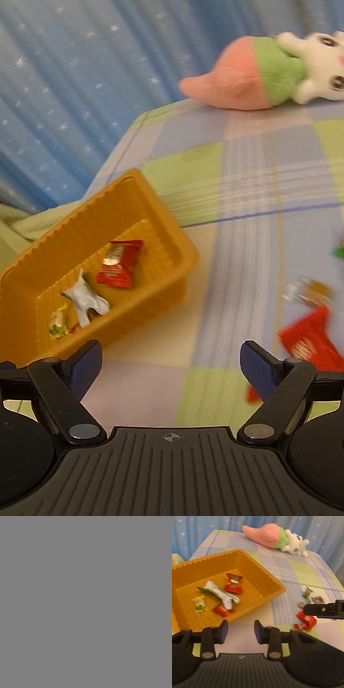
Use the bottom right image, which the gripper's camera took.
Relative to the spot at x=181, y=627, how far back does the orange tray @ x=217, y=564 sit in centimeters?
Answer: 15.4 cm
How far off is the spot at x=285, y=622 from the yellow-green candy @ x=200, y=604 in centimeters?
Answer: 23.0 cm
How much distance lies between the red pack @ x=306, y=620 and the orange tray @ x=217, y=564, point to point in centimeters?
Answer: 31.4 cm
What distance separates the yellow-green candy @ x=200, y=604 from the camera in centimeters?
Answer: 25.3 cm
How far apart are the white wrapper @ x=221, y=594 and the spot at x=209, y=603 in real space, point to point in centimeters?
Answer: 4.3 cm
